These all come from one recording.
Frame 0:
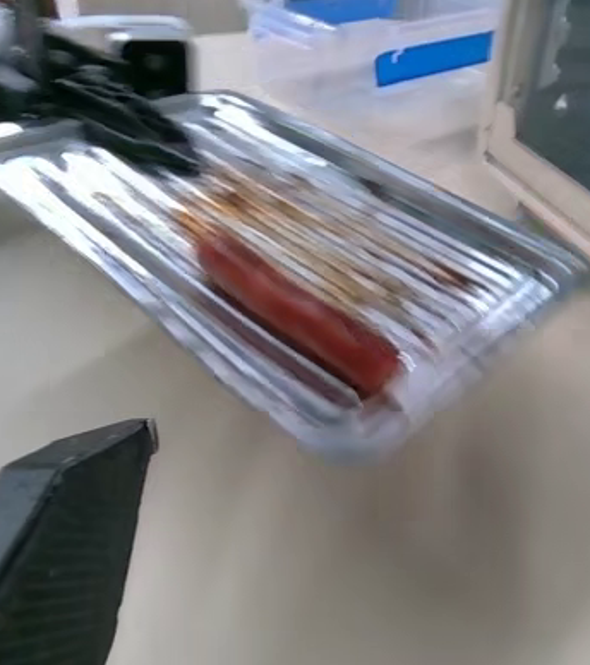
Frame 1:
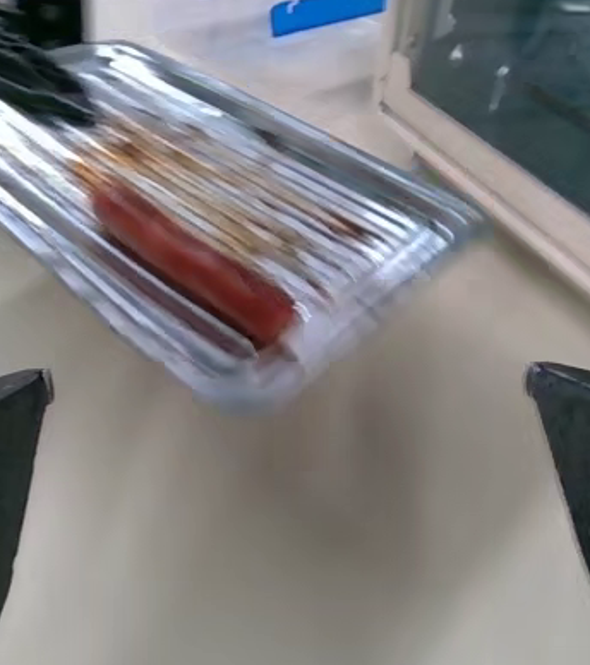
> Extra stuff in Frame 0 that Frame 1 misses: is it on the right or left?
left
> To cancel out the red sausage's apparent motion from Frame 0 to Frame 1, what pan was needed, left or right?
left
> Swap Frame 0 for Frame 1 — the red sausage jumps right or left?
left
